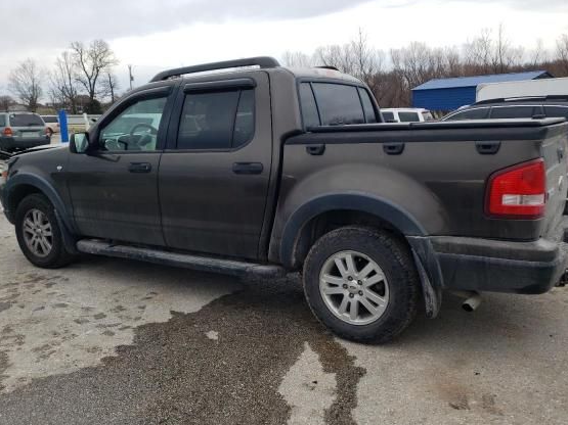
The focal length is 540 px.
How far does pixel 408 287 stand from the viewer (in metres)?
3.38

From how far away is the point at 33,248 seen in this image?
5656 millimetres

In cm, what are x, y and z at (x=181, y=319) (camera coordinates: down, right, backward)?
(84, -80, -422)

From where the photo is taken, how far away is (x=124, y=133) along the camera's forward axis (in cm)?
479

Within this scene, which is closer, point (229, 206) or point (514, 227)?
point (514, 227)

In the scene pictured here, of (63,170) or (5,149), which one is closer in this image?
(63,170)

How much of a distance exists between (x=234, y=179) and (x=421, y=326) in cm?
175

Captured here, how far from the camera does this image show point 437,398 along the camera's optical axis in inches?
117

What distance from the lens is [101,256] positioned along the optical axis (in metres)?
6.05

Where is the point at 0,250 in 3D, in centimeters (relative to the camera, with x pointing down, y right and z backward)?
(47, -343, -659)

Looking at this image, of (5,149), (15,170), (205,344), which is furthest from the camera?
(5,149)

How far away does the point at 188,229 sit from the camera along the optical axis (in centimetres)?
434

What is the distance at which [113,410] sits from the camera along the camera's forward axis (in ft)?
9.69

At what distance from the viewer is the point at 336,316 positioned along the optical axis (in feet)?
12.1

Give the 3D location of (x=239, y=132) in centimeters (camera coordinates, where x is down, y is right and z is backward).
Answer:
(-60, -33, -404)

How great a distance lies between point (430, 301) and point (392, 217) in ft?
1.92

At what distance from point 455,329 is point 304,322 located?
1115mm

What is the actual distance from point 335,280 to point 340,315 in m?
0.24

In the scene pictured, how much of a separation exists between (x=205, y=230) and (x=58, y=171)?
6.19ft

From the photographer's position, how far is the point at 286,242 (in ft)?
12.5

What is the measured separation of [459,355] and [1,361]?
3.02 m

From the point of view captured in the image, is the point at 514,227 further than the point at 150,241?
No

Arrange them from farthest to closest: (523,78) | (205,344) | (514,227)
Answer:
(523,78), (205,344), (514,227)
